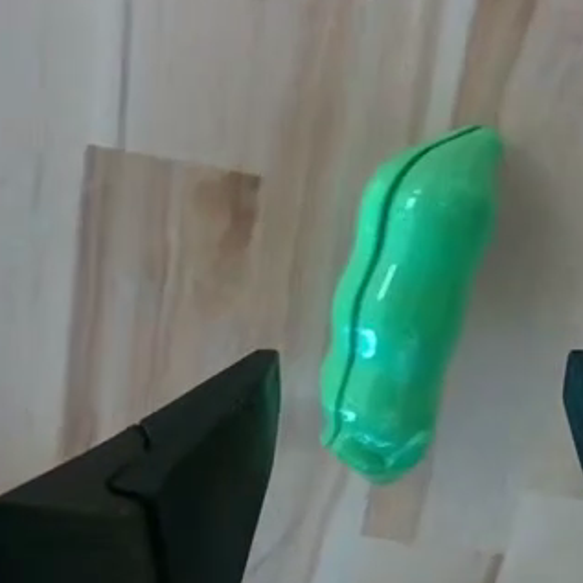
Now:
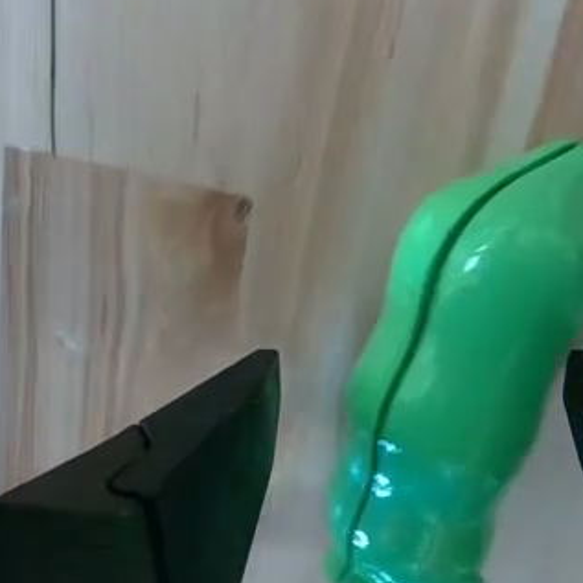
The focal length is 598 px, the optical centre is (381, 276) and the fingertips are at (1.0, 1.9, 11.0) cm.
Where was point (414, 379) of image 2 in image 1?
[376, 282]
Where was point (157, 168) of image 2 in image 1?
[195, 157]
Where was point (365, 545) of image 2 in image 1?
[353, 419]
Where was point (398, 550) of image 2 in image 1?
[375, 413]
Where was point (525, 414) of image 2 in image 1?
[453, 306]
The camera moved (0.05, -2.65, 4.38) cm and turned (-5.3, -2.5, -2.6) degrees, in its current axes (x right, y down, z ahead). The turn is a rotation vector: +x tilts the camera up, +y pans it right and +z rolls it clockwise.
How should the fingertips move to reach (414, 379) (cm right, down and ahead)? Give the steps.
Match in image 1: (376, 282)
Lens distortion: small
Without the rotation = (376, 282) rotated by (5.3, 2.5, 2.6) degrees = (403, 227)
Parallax in y = 227 − 379 = -152 px
Pixels from centre = 227 − 276 = -49 px
Depth = (focal length × move down − pixels from centre × move ahead) / parallax = (598 × (-2.65) − (-49) × 4.38) / (-152) = (-1584.7 − (-214.62)) / (-152) = -1370.08 / (-152) = 9.0 cm
Right of the camera = (x − centre x) × depth / focal length = (414 − 381) × 9.0 / 598 = 0.5 cm
Down from the camera = (y − centre y) × depth / focal length = (379 − 276) × 9.0 / 598 = 1.6 cm
Offset = (right, down, depth) − fingertips = (0.5, 1.6, 9.0) − (1.0, 1.9, 11.0) = (-0.5, -0.3, -2.0) cm
Would the fingertips close on that exact spot? maybe
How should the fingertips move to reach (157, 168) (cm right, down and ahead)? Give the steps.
Match in image 1: (195, 157)
Lens distortion: small
Without the rotation = (195, 157) rotated by (5.3, 2.5, 2.6) degrees = (226, 92)
Parallax in y = 92 − 168 = -76 px
Pixels from centre = 92 − 276 = -184 px
Depth = (focal length × move down − pixels from centre × move ahead) / parallax = (598 × (-2.65) − (-184) × 4.38) / (-76) = (-1584.7 − (-805.92)) / (-76) = -778.78 / (-76) = 10.2 cm
Right of the camera = (x − centre x) × depth / focal length = (157 − 381) × 10.2 / 598 = -3.8 cm
Down from the camera = (y − centre y) × depth / focal length = (168 − 276) × 10.2 / 598 = -1.8 cm
Offset = (right, down, depth) − fingertips = (-3.8, -1.8, 10.2) − (1.0, 1.9, 11.0) = (-4.8, -3.7, -0.8) cm
Would the fingertips close on that exact spot? no
